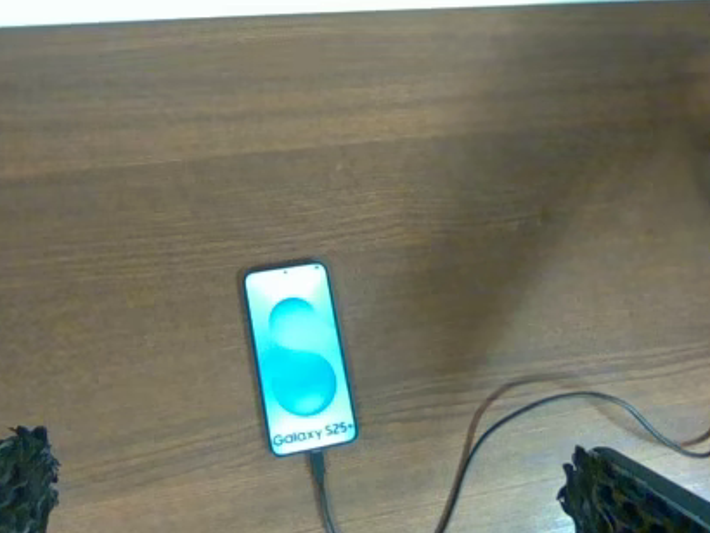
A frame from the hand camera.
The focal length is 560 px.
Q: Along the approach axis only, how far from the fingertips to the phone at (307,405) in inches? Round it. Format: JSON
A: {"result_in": 12}
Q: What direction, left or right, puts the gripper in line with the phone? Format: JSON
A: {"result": "left"}
